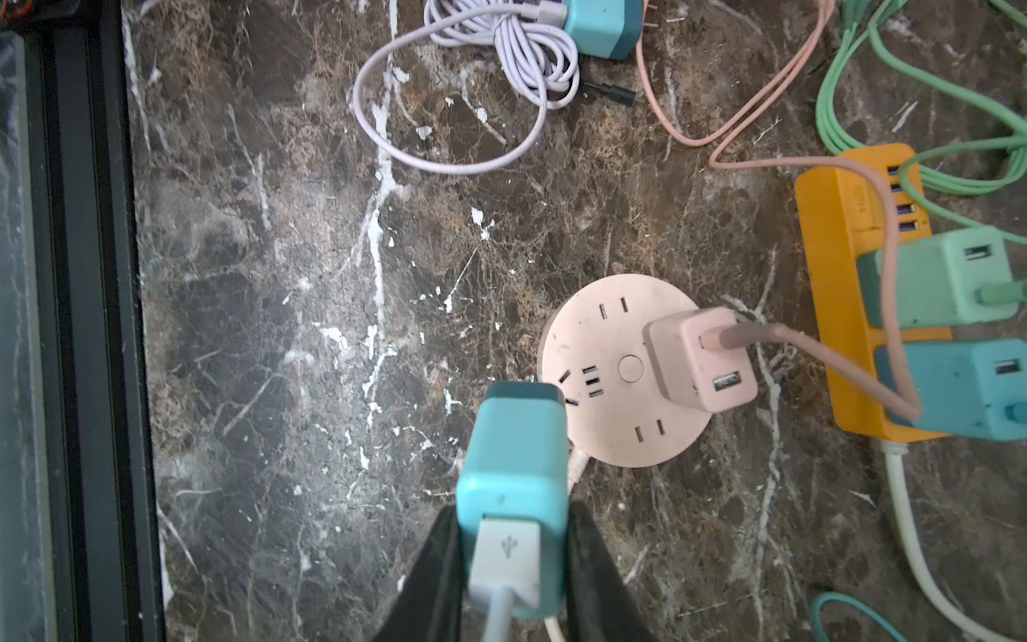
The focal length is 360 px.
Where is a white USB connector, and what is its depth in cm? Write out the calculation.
Position in the image: (504, 582)
Opposite edges: (468, 579), (540, 579)
Size in pixels = 540 - 468 = 72 px
True size ≈ 1.3 cm
Distance from the camera = focal length · true size / size in pixels = 360 · 1.3 / 72 = 6.5 cm
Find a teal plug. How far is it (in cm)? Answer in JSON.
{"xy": [939, 302], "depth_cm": 16.6}
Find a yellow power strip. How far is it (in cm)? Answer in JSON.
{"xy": [840, 206], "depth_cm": 20.8}
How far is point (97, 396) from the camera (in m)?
0.22
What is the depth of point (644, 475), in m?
0.23
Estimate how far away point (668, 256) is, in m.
0.23
